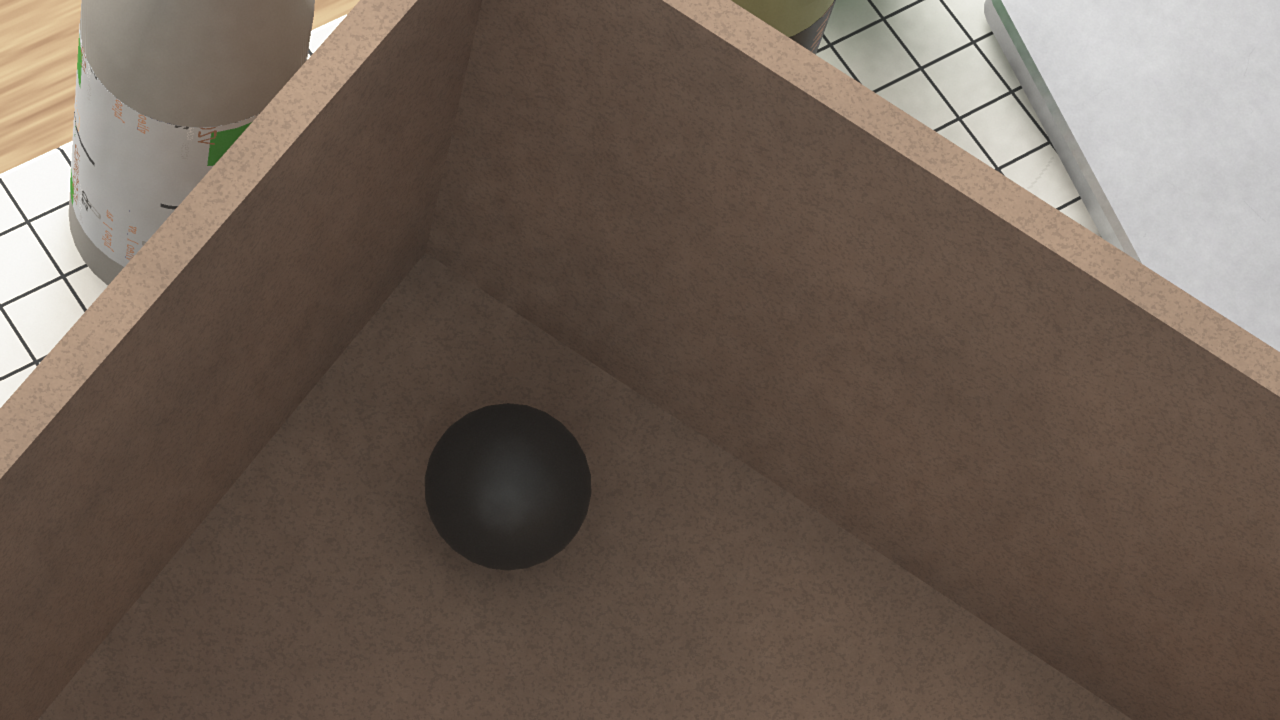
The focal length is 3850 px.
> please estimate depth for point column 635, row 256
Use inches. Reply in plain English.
From the lens, point column 635, row 256 is about 38.6 in away.
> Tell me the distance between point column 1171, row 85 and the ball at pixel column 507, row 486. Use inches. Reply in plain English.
The actual distance between point column 1171, row 85 and the ball at pixel column 507, row 486 is close to 9.9 in.
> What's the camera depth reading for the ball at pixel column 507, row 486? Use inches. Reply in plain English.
Judging by eye, the ball at pixel column 507, row 486 is 38.1 in from the camera.
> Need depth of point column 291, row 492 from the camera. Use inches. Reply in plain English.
Measured from the camera, point column 291, row 492 is 39.4 in away.
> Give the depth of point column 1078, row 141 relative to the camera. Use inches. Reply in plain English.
Point column 1078, row 141 has a depth from the camera of 42.6 in.
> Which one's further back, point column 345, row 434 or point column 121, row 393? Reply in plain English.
Between point column 345, row 434 and point column 121, row 393, the more distant from the lens is point column 345, row 434.
